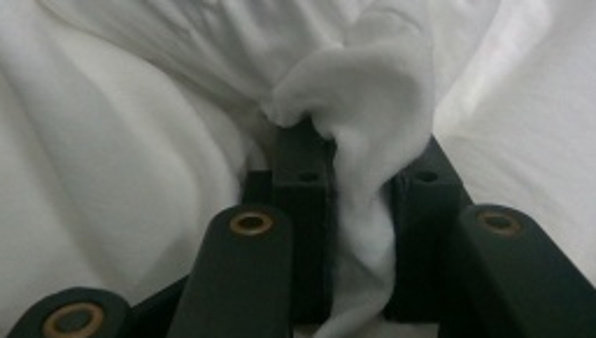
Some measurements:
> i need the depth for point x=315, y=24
92 millimeters
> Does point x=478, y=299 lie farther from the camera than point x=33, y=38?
nope
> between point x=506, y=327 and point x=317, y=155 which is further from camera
point x=317, y=155
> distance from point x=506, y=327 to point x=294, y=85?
53 millimeters
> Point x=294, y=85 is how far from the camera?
91 millimeters
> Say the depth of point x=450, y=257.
72 millimeters
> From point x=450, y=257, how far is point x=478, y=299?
10 millimeters
